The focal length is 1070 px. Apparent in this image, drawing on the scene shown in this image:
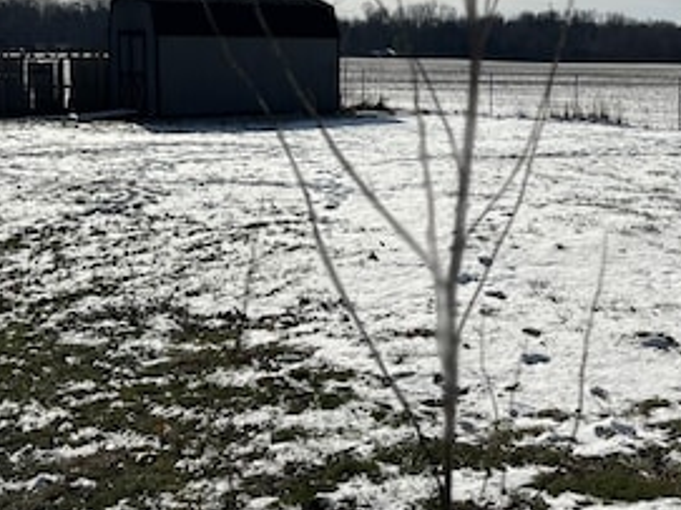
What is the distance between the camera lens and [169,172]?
1628 cm

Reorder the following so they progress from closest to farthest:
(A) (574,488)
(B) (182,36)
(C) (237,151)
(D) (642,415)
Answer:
1. (A) (574,488)
2. (D) (642,415)
3. (C) (237,151)
4. (B) (182,36)

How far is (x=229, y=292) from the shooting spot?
8861 millimetres

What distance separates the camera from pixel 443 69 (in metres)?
59.4

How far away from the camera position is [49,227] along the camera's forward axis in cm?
1195

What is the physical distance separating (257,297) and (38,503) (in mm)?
3660

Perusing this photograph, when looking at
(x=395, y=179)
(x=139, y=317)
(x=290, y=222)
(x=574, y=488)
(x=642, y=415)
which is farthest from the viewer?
(x=395, y=179)

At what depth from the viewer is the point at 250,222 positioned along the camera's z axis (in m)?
11.9

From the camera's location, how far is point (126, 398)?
6.43 metres

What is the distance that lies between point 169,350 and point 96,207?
243 inches

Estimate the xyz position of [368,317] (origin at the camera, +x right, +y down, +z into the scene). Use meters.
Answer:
(0.21, 0.44, 7.84)

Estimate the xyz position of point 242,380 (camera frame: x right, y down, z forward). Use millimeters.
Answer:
(-558, 730, 6648)

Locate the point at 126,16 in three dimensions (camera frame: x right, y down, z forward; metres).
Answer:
(-5.38, -6.13, 28.18)

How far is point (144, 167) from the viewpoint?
55.8 feet

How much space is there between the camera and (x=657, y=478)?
16.1 feet

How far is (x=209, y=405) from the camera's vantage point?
6247 millimetres

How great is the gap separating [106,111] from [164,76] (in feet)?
10.3

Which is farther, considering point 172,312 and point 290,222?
point 290,222

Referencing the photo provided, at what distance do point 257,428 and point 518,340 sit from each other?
6.80 feet

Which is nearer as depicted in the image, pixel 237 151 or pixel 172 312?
pixel 172 312

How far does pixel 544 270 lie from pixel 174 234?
156 inches

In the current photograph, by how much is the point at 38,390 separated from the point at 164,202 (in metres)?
6.95

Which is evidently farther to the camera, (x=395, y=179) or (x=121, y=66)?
(x=121, y=66)
